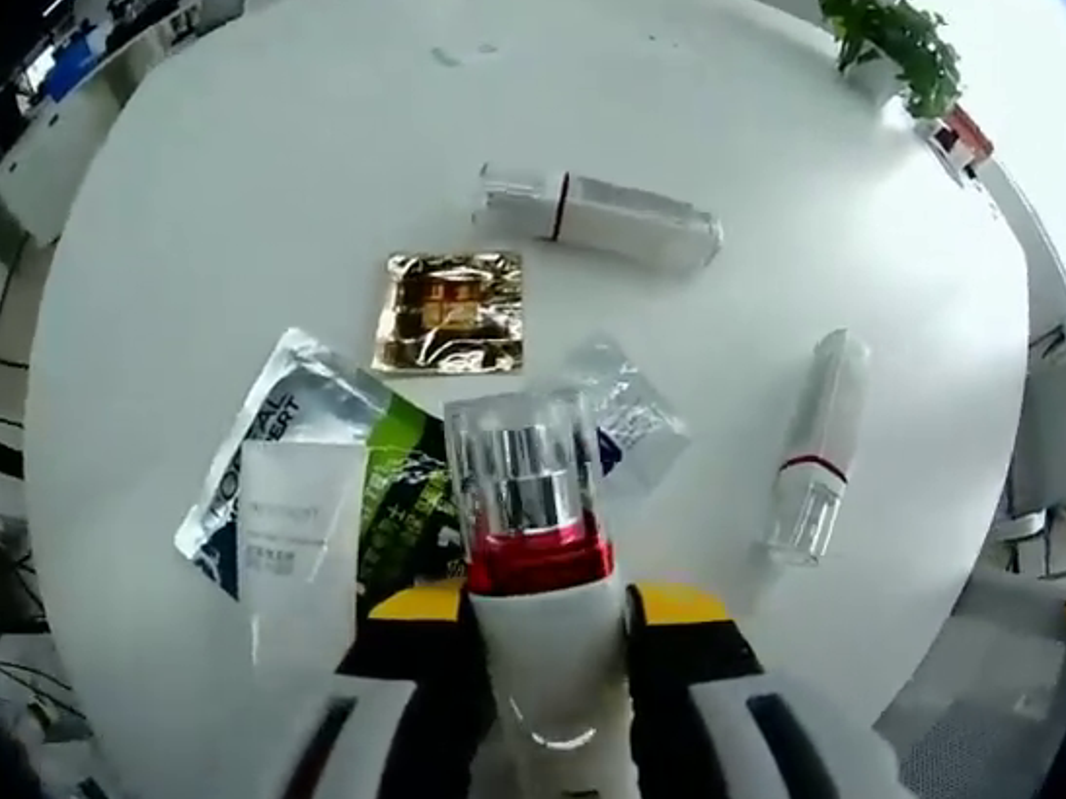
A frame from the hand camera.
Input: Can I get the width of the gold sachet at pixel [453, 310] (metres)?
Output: 0.065 m
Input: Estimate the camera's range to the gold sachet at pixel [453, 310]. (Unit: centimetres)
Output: 17.8 cm
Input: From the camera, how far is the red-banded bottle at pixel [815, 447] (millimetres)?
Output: 154 mm
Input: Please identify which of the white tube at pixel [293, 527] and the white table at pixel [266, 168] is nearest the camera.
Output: the white tube
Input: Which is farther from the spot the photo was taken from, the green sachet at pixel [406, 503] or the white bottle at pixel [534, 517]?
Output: the green sachet
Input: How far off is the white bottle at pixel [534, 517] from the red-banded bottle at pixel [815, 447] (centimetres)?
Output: 13.8 cm
